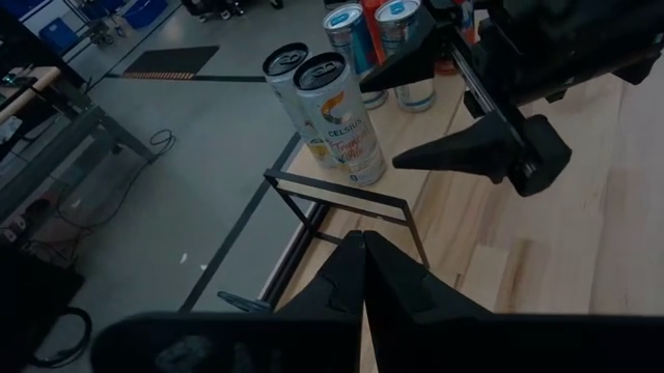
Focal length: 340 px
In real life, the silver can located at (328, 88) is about 0.159 meters long.
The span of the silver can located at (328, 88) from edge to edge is 0.054 meters.
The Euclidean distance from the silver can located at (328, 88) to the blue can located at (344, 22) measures 0.143 meters.
